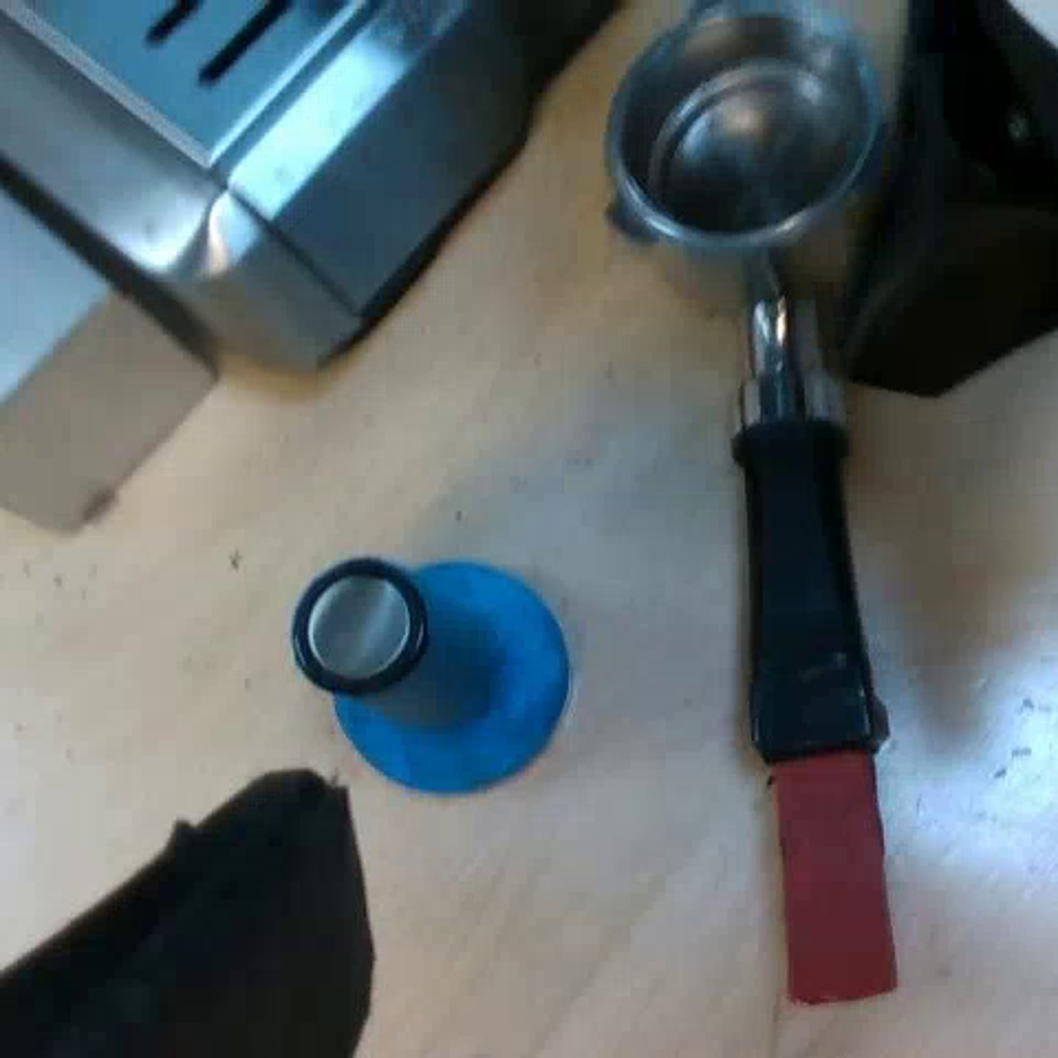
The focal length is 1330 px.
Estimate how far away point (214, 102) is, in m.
0.27
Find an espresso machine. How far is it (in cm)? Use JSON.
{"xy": [331, 155], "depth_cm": 27.2}
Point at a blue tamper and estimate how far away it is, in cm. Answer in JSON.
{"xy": [430, 673], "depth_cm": 23.8}
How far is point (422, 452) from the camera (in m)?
0.31
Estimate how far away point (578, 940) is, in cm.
28.3
